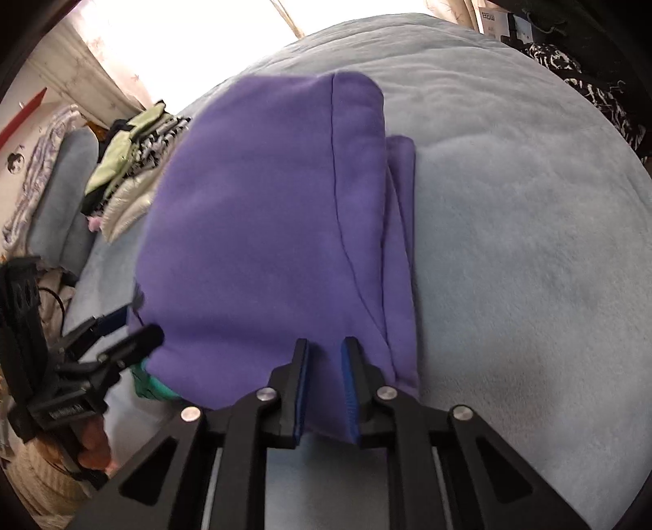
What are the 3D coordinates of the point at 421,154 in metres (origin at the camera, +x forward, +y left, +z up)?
(0.191, -0.083, 0.112)

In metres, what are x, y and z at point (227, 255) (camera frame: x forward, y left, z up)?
(0.131, 0.056, 0.014)

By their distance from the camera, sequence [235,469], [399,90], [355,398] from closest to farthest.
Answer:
[235,469] < [355,398] < [399,90]

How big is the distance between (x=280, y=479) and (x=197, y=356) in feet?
0.314

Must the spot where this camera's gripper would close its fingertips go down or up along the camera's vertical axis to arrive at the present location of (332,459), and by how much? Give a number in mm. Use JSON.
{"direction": "down", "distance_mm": 68}

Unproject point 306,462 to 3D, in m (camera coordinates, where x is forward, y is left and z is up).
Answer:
(0.122, 0.013, -0.110)

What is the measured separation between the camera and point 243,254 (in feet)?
0.430

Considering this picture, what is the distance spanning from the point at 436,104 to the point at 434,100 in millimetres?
12

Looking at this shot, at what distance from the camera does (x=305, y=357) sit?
0.335ft

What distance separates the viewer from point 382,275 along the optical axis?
0.128m

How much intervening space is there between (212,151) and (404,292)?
0.158 m

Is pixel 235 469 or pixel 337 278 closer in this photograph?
pixel 235 469

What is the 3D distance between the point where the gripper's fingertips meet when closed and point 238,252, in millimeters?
72

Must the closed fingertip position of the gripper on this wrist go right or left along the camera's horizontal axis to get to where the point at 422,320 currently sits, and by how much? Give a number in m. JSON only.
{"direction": "right", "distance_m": 0.053}

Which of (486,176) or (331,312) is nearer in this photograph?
(331,312)

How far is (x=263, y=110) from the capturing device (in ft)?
0.481

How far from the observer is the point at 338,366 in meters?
0.117

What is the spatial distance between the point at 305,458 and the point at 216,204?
6.42 inches

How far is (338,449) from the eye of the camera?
0.398 ft

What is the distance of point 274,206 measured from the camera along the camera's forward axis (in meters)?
0.135

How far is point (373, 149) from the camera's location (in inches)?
5.42

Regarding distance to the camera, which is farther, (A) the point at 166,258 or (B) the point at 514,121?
(B) the point at 514,121

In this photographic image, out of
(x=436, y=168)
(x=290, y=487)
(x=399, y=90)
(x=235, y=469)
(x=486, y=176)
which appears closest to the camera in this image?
(x=235, y=469)

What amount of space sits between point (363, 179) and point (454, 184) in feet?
0.275

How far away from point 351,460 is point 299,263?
0.115 meters

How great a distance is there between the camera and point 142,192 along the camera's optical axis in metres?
0.422

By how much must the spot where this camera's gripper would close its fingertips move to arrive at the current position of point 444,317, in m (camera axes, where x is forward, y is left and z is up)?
(0.001, -0.065, 0.015)
